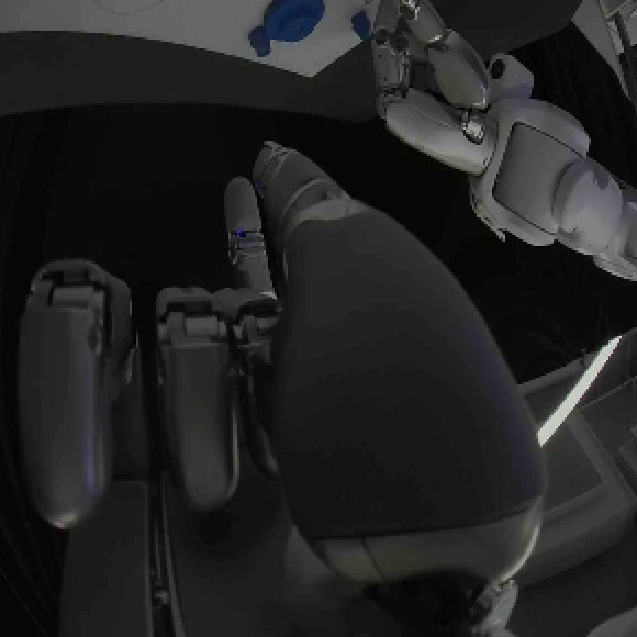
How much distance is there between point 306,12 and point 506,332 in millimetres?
1170

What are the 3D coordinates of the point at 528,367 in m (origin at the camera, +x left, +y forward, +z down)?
(-0.927, 1.133, 0.207)

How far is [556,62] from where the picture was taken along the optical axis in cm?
87.2

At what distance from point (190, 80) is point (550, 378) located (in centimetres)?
270.3

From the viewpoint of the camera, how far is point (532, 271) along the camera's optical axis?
97.6 centimetres

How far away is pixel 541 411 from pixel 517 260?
63.18 inches

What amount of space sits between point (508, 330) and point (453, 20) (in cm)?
99.7

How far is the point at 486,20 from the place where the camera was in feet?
1.108

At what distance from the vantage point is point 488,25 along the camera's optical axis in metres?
0.354

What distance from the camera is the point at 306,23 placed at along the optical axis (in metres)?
0.223

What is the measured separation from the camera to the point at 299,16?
0.700 ft

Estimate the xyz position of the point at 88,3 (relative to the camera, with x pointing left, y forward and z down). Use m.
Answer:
(0.157, 0.112, -0.163)

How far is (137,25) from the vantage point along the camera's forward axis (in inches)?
6.17

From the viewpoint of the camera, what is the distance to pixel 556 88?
36.22 inches

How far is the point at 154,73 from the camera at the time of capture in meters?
0.230

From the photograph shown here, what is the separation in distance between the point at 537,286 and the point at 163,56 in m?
1.300

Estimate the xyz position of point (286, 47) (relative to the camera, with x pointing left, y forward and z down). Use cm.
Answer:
(3.7, 28.5, -25.4)

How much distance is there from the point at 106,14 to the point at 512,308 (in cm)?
128.4
